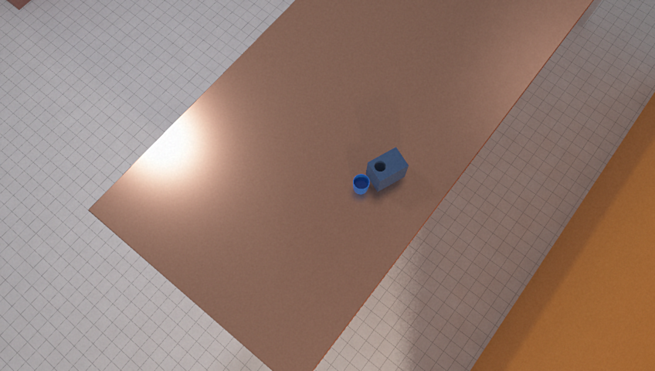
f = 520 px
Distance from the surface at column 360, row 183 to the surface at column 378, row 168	5.0 cm
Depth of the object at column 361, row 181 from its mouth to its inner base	3.1 cm
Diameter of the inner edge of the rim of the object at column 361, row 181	3.2 cm
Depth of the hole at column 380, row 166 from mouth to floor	3.5 cm
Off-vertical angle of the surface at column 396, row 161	90 degrees
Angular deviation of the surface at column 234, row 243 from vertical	90 degrees
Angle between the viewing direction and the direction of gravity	20 degrees
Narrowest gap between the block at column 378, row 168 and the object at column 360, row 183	0.9 cm
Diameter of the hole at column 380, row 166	2.4 cm
